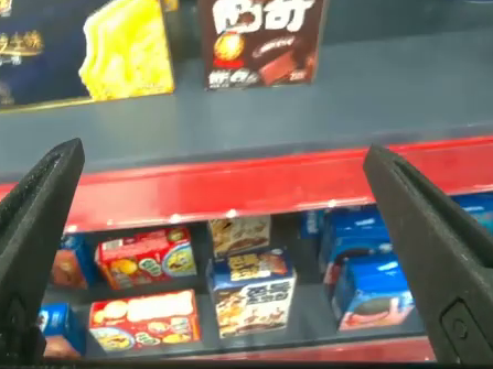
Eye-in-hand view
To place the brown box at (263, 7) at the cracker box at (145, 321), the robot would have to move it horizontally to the left in the image.
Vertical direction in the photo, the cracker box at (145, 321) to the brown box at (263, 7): up.
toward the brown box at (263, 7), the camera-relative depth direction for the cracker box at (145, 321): closer
